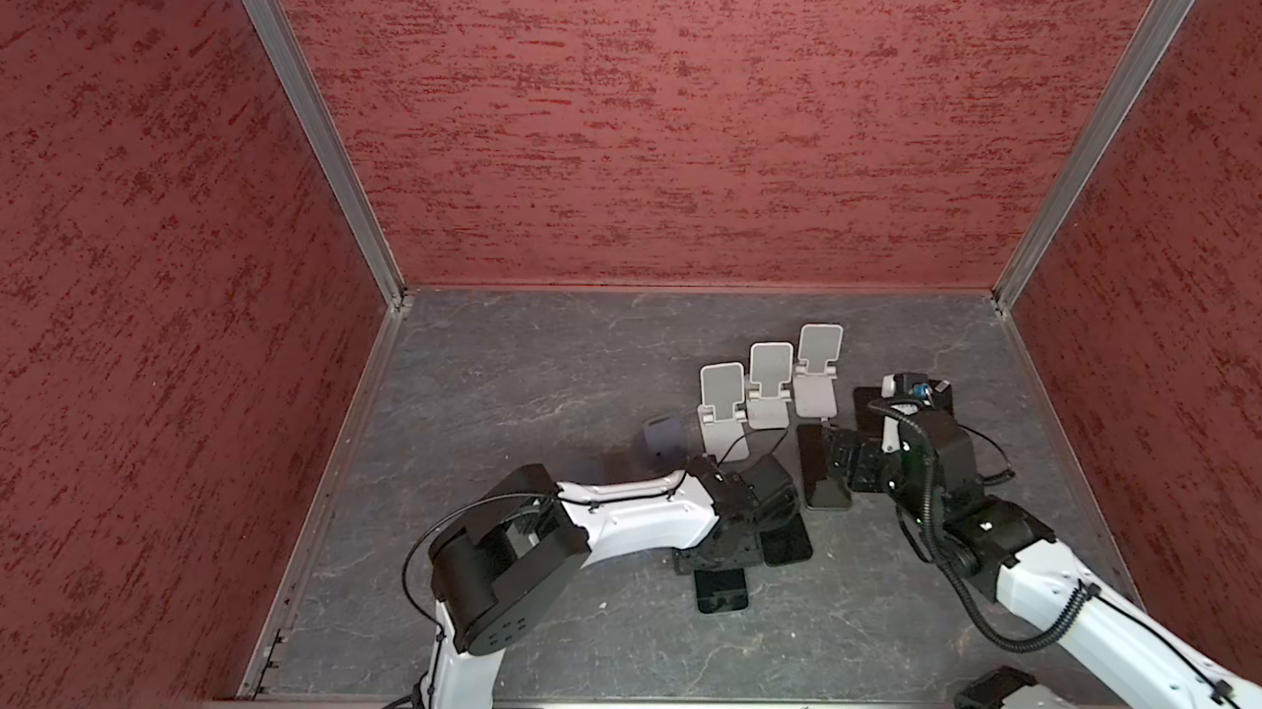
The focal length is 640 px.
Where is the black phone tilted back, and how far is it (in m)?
(779, 550), 0.891 m
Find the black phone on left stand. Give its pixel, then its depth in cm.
(809, 470), 98.0 cm
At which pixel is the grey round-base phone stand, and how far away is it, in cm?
(663, 437), 95.5 cm
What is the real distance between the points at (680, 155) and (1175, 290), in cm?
72.3
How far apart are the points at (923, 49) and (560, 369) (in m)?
0.747
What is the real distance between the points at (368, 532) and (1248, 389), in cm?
115.3
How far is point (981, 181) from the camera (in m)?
1.077
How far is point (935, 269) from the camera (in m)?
1.230
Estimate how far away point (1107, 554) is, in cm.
96.0
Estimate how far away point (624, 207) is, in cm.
110.8
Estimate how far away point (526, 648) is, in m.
0.828
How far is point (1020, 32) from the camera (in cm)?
88.3
